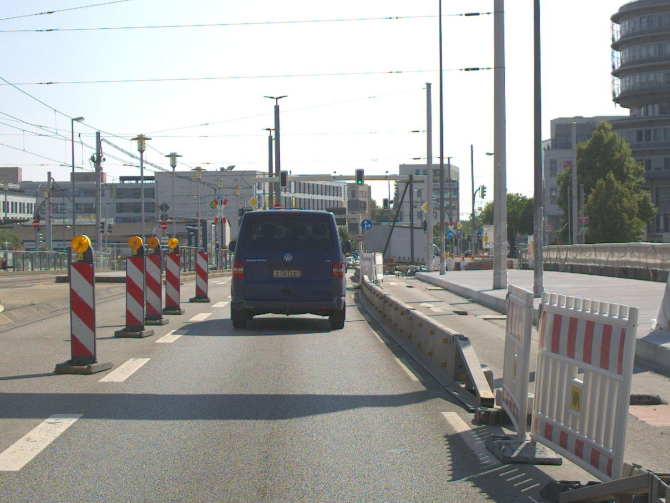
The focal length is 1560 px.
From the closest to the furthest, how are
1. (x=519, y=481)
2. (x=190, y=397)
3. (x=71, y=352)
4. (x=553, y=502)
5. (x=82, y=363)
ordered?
1. (x=553, y=502)
2. (x=519, y=481)
3. (x=190, y=397)
4. (x=82, y=363)
5. (x=71, y=352)

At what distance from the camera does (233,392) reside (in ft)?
48.1

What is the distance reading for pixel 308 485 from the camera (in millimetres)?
9327

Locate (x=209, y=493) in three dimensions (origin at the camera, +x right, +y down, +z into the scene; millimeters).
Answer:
(-731, 1395, 9068)

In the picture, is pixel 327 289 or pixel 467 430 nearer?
pixel 467 430

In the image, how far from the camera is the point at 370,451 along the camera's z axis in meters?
10.8

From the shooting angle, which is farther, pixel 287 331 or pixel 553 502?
pixel 287 331

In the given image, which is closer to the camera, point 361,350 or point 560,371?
point 560,371

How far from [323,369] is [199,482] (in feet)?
25.6

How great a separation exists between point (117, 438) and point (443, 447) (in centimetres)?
237

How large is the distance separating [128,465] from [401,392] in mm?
5351

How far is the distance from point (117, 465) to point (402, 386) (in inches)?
227

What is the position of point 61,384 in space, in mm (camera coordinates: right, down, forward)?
(-2698, 1299, 15319)

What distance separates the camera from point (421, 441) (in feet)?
37.0

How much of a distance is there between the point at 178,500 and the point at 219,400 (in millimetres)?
5348

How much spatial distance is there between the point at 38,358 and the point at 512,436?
8822 mm

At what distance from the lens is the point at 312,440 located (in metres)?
11.3

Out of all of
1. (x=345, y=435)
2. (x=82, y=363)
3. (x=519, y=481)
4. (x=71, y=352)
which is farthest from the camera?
(x=71, y=352)

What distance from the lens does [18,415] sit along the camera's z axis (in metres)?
12.7

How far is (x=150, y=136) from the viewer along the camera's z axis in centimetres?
5044

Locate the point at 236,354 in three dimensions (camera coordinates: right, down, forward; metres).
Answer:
(-1.23, 1.27, 19.46)

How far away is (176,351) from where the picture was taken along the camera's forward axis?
768 inches

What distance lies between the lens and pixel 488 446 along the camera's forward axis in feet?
36.5
